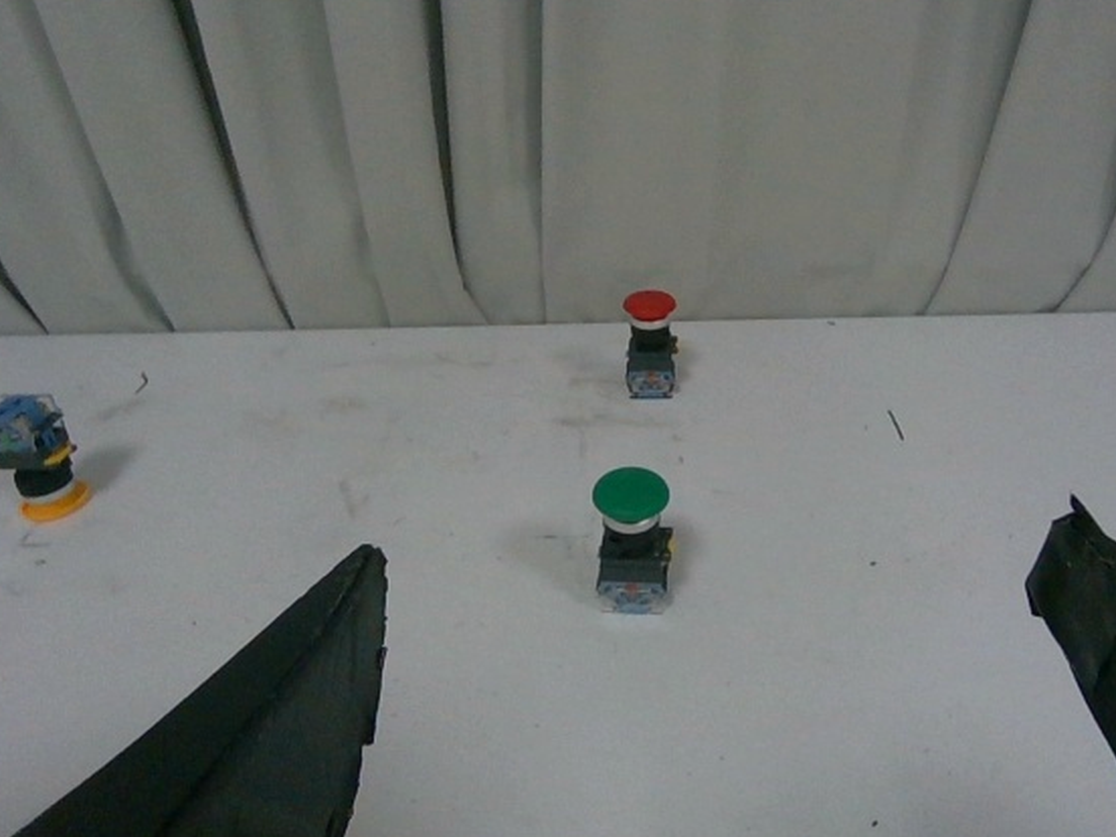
More than 4.9 centimeters wide: is that true of the green button? Reply YES or NO.
NO
